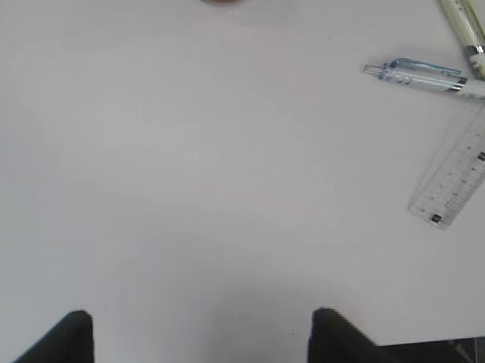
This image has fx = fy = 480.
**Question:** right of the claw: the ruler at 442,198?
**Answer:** Yes.

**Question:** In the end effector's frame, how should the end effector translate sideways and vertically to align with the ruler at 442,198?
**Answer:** 170 millimeters right, 37 millimeters down.

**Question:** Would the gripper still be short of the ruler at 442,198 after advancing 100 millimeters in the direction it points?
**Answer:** Yes.

